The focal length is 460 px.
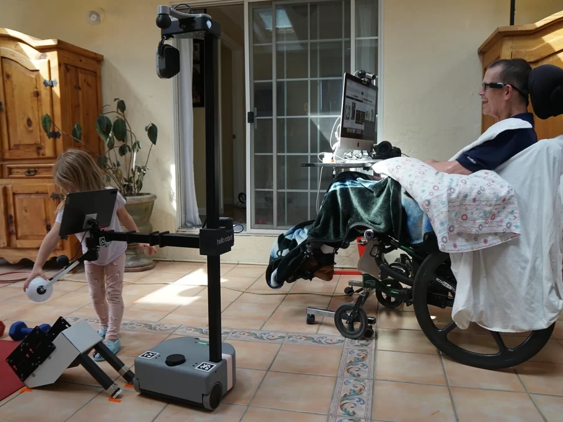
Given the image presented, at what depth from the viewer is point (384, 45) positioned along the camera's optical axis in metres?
3.46

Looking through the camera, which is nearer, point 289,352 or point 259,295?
point 289,352

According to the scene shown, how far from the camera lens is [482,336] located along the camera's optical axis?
7.31ft

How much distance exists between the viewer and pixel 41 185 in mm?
3472

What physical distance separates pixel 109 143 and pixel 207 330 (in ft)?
6.45

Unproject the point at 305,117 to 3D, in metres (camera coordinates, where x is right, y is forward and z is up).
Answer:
(0.20, 3.76, 0.76)

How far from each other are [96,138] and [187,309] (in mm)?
1979

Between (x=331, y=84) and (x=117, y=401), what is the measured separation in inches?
111

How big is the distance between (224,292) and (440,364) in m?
1.52

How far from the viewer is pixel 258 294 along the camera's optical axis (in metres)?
2.96

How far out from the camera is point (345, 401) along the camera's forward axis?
162 centimetres

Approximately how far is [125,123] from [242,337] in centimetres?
239

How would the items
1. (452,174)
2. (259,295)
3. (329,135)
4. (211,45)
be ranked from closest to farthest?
(211,45) < (452,174) < (259,295) < (329,135)

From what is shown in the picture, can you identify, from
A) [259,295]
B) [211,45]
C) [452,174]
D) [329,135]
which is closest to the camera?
[211,45]

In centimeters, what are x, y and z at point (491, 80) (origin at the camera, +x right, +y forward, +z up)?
(92, 202, 57)

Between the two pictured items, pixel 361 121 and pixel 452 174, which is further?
pixel 361 121

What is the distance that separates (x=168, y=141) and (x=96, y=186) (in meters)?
1.92

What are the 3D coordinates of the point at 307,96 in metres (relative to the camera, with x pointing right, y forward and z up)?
(0.21, 3.74, 0.93)

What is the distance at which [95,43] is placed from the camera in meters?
3.96

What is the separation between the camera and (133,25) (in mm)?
3864

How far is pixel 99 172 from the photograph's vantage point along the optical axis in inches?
82.7

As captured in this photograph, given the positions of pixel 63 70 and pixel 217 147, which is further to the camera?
pixel 63 70

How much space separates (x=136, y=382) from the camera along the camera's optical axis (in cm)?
166
